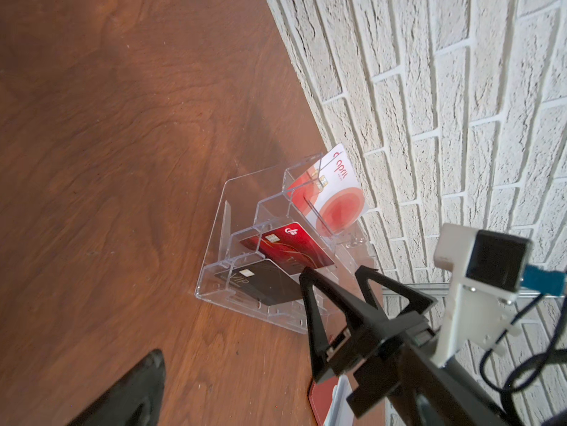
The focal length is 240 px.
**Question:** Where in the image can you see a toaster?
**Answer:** not in the image

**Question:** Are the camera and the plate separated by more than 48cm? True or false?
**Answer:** not in frame

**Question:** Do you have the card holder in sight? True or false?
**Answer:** true

